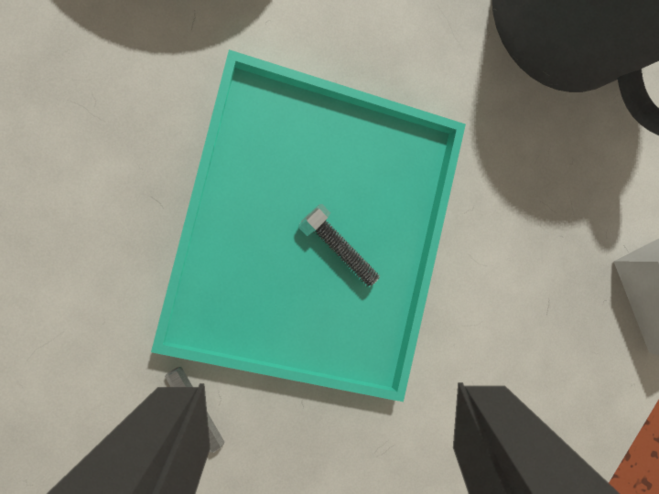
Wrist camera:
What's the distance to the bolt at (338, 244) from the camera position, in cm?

Roughly 21.9 cm

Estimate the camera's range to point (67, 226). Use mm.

Roughly 209 mm

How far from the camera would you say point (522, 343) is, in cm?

Roughly 24.9 cm

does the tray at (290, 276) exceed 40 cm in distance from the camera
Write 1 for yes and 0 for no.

0

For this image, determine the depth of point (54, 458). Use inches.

Roughly 8.1 in

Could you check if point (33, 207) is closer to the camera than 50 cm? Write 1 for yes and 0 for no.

1

